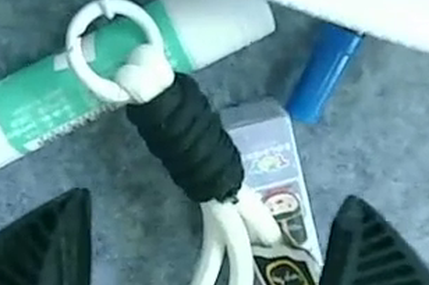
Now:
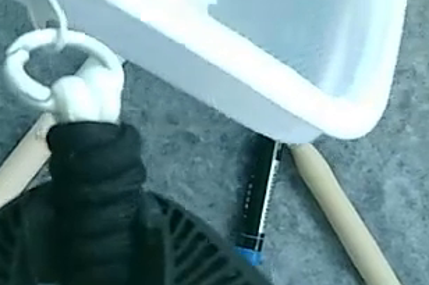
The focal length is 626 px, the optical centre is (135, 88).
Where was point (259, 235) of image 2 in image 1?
hidden
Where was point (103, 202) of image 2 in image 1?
moved
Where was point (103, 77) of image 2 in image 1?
moved
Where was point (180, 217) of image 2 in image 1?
on the gripper
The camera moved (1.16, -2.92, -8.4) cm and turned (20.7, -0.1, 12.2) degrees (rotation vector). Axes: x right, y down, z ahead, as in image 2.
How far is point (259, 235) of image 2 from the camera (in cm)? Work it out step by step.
In image 1: hidden, so can't triangulate
Depth by eye ~ 23.4 cm
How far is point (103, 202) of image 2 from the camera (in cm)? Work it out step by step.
In image 1: it moved, so can't triangulate
Depth by eye ~ 11.2 cm
